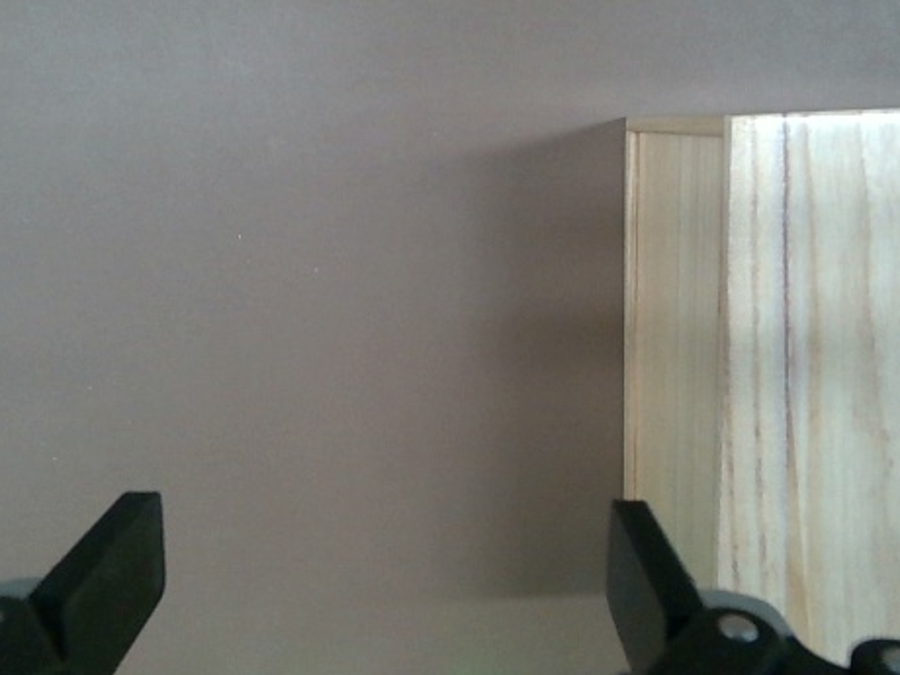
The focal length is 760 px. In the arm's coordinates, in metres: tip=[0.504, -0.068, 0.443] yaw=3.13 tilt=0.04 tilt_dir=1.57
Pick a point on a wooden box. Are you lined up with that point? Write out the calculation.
Wooden box: at (840, 317)
Going straight down, the gripper lands at: (422, 260)
Error right in the image ≈ 0.226 m
Error up in the image ≈ -0.005 m
Image right, in the arm's axes = (cos(yaw), sin(yaw)) = (cos(3.13), sin(3.13)) = (-1.000, 0.012)
Image up, in the arm's axes = (-sin(yaw), cos(yaw)) = (-0.012, -1.000)
Move = error right × image right + error up × image up = 0.226 × (-1.000, 0.012) + (-0.005) × (-0.012, -1.000) = (-0.226, 0.008) m
Target = tip + move = (0.504, -0.068) + (-0.226, 0.008) = (0.278, -0.060) m
Distance to move = √((-0.226)² + 0.008²) = 0.226 m
Lined up (within 0.02 m)? 0.226 ≥ 0.02, so no
